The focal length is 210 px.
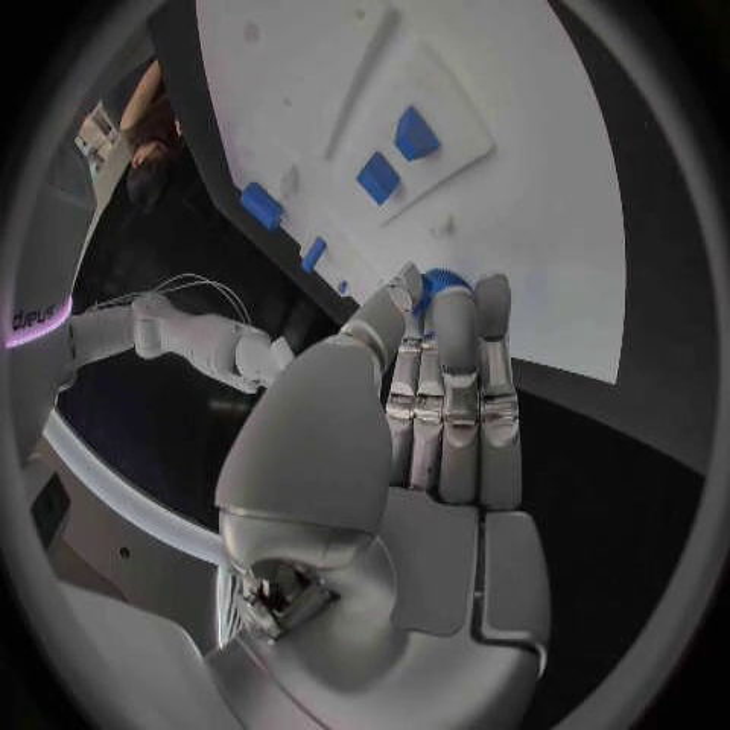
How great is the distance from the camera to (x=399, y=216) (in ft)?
0.466

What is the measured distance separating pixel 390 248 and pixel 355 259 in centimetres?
7.0

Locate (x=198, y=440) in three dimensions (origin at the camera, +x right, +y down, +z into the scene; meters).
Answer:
(-1.112, 0.392, 1.050)

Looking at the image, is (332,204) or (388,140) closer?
(388,140)

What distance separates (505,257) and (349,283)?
0.237 meters

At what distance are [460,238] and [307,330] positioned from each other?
41.90 inches

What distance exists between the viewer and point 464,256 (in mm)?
131

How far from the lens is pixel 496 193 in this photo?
3.21 inches

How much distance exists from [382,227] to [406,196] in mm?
50

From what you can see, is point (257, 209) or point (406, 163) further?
point (257, 209)

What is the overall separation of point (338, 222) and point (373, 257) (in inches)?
1.92

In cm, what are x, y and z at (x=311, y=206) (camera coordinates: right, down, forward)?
(-6.3, -14.5, 20.0)

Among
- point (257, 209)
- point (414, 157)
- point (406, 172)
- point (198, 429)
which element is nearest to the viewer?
point (414, 157)

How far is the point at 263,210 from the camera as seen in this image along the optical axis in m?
0.231

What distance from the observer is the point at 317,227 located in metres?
0.232

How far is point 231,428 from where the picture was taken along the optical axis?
115.3 cm

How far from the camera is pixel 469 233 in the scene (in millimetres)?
114

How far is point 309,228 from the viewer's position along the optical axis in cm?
24.8

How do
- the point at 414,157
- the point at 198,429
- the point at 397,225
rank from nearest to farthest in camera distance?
the point at 414,157
the point at 397,225
the point at 198,429

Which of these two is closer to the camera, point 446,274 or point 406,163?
point 406,163

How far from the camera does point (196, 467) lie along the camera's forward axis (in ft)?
3.530

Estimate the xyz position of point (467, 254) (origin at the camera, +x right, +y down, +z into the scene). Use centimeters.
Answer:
(7.2, -6.4, 12.8)

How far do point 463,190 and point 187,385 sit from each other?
1.374 meters
